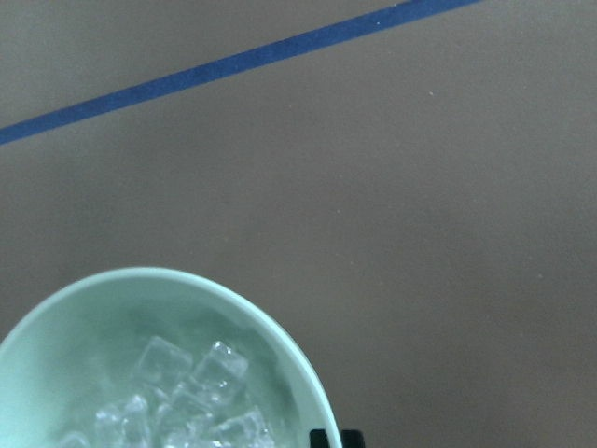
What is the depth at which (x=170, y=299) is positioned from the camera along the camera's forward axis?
19.1 cm

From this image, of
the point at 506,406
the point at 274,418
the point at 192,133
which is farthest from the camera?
the point at 192,133

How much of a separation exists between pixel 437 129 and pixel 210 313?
5.05 inches

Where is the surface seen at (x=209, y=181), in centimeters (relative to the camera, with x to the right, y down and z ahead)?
(-4.5, -2.0, 21.4)

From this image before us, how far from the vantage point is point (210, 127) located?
0.712 feet

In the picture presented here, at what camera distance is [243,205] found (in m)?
0.21

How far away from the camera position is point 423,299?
18.2 cm

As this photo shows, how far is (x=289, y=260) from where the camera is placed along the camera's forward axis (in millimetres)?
199

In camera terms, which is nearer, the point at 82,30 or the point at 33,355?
the point at 33,355

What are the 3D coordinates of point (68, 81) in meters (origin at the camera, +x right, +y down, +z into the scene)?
(-0.132, -0.080, 0.245)

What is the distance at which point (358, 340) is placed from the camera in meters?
0.19

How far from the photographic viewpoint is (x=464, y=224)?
0.18m

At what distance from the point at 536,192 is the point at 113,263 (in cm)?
20.3

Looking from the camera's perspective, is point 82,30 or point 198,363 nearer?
point 198,363

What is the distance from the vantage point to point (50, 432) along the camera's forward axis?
18.2cm

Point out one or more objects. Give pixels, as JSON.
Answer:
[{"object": "bowl", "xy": [272, 329]}]

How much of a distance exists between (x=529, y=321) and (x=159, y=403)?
15.9 cm

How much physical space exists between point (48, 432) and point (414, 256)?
172mm
